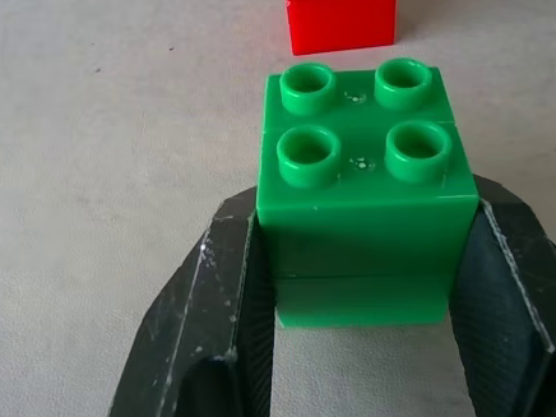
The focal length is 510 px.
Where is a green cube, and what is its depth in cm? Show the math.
Pixel: (367, 198)
Edge pixels: (257, 198), (475, 186)
Apparent size = √((475 − 257)² + (198 − 186)²) = 218 px
Actual size ≈ 3.3 cm
Distance = focal length × actual size / apparent size = 510 × 3.3 / 218 = 7.7 cm
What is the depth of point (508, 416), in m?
0.072
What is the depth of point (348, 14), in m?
0.149
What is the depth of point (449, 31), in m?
0.157
